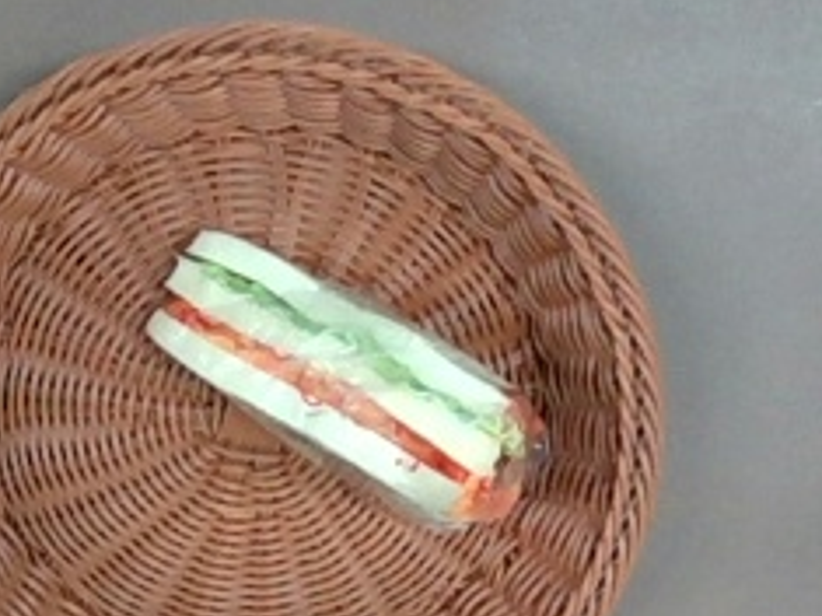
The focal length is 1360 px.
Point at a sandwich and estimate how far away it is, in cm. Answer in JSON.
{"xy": [330, 369], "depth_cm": 44.7}
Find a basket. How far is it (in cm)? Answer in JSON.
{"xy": [162, 589], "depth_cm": 54.8}
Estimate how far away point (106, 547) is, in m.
0.543
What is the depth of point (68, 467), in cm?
53.6
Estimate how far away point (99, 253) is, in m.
0.515
